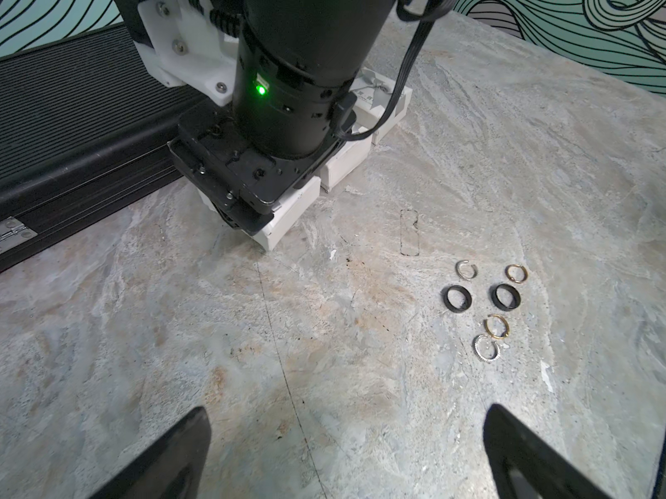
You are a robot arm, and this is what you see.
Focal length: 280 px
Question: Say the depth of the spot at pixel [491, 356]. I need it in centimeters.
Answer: 22.5 cm or so.

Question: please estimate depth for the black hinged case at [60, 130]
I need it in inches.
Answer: The black hinged case at [60, 130] sits about 10.6 in away.

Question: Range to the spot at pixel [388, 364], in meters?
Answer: It's roughly 0.224 m from the lens.

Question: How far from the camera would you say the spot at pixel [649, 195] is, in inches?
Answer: It's about 12.2 in away.

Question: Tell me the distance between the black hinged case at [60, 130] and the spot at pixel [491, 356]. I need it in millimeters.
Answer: My estimate is 424 mm.

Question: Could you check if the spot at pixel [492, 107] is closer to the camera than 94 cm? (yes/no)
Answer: Yes

